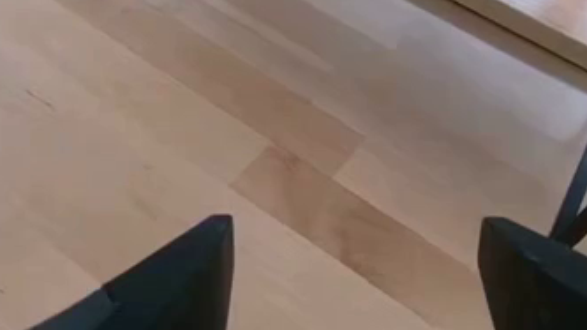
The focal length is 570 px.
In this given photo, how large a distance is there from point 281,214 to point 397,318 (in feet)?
0.303

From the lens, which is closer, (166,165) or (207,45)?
(166,165)

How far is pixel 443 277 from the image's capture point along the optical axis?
0.346 m

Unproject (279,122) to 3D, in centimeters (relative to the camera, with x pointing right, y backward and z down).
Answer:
(-0.9, -40.1, -3.0)

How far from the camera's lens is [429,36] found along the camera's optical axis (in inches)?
18.87

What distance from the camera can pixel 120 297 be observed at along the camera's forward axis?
72 millimetres

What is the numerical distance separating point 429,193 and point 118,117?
0.213 m

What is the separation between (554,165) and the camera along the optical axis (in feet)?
1.353

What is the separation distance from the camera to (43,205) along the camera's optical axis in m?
0.338

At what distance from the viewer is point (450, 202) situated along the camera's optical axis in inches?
14.97

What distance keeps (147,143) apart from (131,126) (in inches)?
0.71

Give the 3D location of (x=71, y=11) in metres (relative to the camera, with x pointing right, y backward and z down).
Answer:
(-0.170, -0.437, -0.118)

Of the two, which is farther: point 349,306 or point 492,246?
point 349,306

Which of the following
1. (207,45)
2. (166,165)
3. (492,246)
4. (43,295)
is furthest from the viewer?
(207,45)

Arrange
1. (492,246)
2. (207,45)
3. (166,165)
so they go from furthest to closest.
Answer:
1. (207,45)
2. (166,165)
3. (492,246)

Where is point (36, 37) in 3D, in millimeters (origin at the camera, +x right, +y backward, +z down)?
(-186, -416, -92)

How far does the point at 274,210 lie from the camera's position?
1.176 ft

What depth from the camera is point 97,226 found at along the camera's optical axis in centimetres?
33.5

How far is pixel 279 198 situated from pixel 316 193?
2.5 centimetres

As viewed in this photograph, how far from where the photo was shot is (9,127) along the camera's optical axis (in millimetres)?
366

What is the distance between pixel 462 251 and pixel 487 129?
11.1 cm

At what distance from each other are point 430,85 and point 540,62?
0.364ft

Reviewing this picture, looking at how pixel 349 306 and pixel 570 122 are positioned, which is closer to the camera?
pixel 349 306
